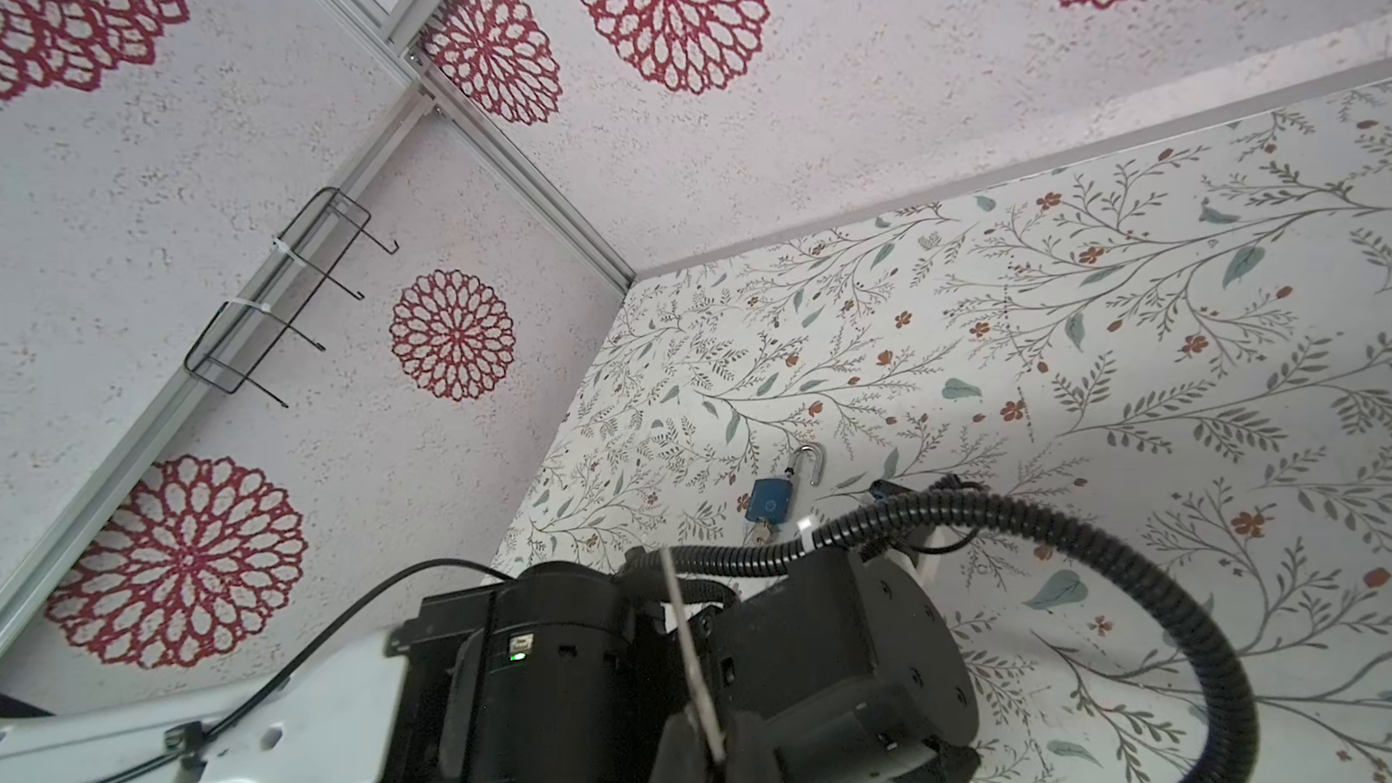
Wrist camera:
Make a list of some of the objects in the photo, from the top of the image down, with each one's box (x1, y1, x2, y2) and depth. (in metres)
black wire hook rack: [183, 185, 399, 408], 0.627 m
blue padlock: [745, 469, 793, 526], 0.499 m

